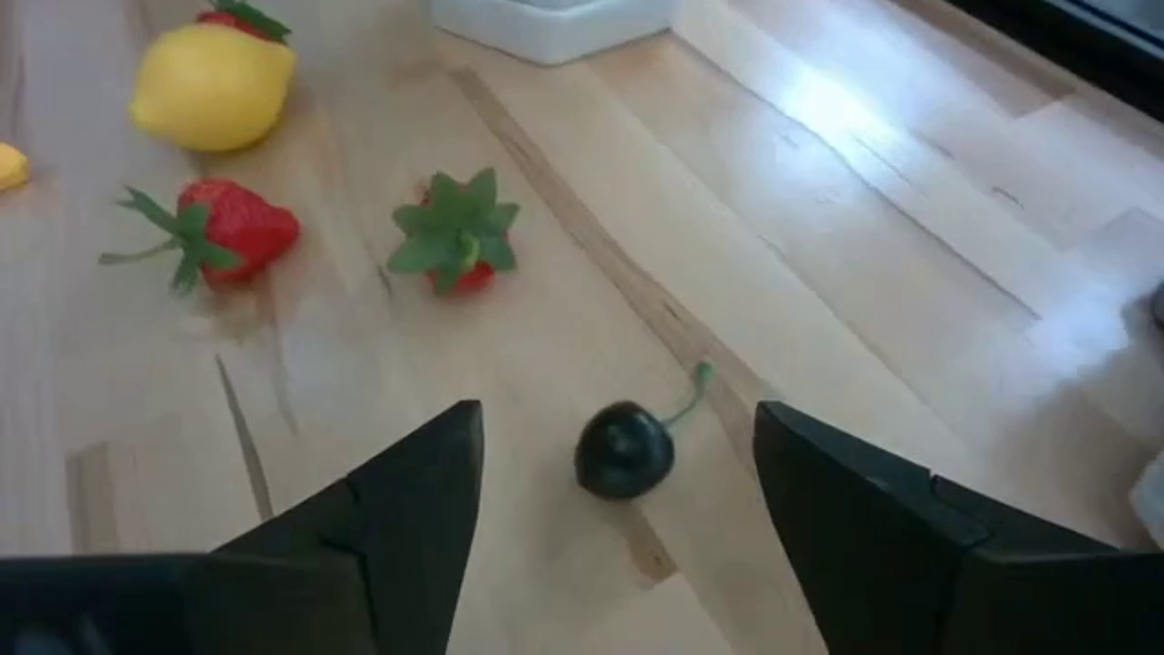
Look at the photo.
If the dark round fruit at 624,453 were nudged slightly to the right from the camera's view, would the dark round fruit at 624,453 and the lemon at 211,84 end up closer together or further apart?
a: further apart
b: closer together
a
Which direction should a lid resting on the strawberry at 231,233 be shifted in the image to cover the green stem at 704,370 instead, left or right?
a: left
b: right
b
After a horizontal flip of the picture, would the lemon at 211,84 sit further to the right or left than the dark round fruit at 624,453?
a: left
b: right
b
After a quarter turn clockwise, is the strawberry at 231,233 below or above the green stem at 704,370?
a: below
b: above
b
